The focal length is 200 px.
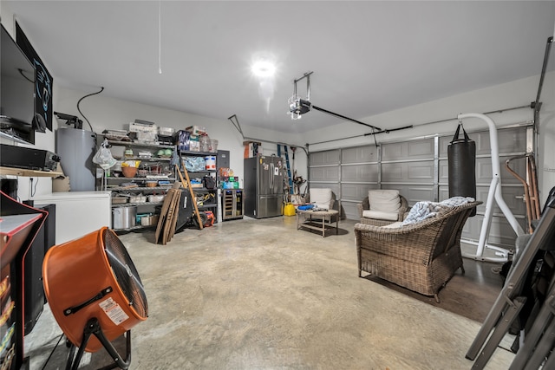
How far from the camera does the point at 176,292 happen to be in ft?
6.48

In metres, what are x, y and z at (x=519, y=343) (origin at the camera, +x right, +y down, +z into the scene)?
(1.47, 0.97, 1.24)

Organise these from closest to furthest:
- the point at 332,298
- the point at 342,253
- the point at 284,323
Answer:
1. the point at 284,323
2. the point at 332,298
3. the point at 342,253

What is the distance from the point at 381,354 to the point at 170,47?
367 cm

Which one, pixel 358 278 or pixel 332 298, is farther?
pixel 358 278

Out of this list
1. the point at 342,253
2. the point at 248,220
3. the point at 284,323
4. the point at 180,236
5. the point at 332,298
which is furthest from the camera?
the point at 248,220

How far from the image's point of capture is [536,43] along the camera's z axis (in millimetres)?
2453

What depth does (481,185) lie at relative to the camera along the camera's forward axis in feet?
12.2

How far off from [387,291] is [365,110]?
13.8ft

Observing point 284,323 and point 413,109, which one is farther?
point 413,109

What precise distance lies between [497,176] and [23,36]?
597 cm

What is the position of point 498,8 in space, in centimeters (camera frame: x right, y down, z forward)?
(212, -170, 195)

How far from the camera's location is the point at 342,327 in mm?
1500

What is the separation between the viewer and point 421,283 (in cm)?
184

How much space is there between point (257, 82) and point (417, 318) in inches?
144

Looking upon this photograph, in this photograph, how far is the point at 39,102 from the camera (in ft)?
8.27

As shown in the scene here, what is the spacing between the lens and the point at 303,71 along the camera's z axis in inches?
122

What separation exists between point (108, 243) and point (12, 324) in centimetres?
56

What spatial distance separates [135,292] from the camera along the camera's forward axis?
1085 millimetres

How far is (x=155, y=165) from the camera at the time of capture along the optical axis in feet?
14.8

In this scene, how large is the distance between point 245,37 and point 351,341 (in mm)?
3064

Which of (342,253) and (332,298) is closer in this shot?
(332,298)

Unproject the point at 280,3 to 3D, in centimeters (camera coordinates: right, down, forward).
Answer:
(3, -171, 190)
